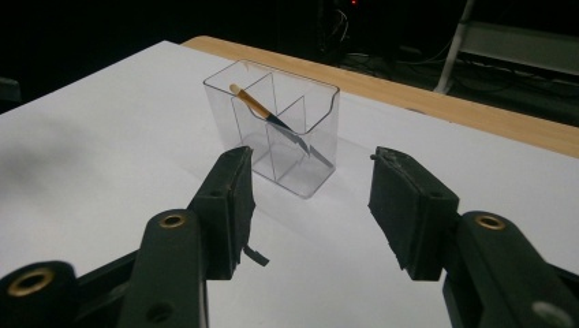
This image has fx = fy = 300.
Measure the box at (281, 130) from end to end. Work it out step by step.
Physical span: about 13.5 cm
Edge pixels: (212, 110), (336, 147)
Span in pixels = sqrt((336 - 212)^2 + (147 - 110)^2) = 129 px
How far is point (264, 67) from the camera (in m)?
0.312
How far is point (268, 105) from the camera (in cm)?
32.3
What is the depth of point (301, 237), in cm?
27.7
